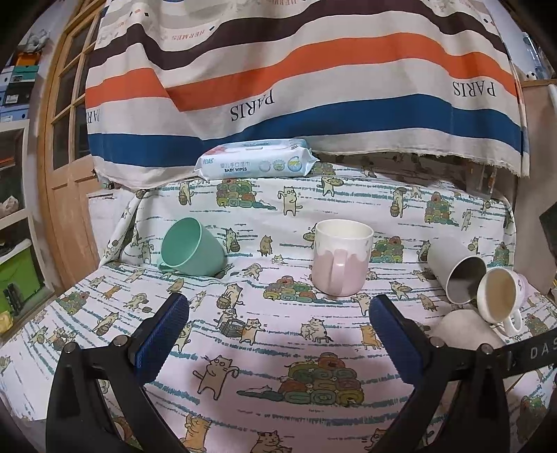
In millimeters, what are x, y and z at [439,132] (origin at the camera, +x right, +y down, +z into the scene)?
(287, -177, 266)

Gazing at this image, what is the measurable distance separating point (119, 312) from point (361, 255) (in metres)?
0.344

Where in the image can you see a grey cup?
[455,269]

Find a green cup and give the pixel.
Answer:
(190,245)

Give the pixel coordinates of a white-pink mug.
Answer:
(501, 296)

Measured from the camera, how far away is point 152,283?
12.16 inches

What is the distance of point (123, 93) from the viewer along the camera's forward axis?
0.283 m

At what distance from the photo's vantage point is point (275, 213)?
0.369 m

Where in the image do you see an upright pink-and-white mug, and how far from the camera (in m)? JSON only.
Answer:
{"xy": [338, 259], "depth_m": 0.258}

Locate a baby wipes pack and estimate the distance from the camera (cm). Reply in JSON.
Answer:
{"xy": [256, 159], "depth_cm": 34.1}

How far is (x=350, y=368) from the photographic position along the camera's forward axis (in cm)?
17.0

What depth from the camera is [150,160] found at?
0.347 metres

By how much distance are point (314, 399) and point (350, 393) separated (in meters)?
0.033

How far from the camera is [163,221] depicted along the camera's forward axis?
39.8 cm

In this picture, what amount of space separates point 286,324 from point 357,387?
4.50 inches

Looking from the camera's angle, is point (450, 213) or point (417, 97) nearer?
point (417, 97)

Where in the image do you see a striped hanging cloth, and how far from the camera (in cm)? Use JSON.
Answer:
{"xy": [296, 70], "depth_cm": 33.2}

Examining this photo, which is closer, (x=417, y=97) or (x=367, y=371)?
(x=367, y=371)

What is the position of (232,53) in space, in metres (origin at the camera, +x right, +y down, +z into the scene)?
(-0.089, -0.353, 0.306)

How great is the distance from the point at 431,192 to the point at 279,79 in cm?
37.3

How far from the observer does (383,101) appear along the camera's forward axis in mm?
308

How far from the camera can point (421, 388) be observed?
0.150ft

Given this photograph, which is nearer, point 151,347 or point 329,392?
point 151,347
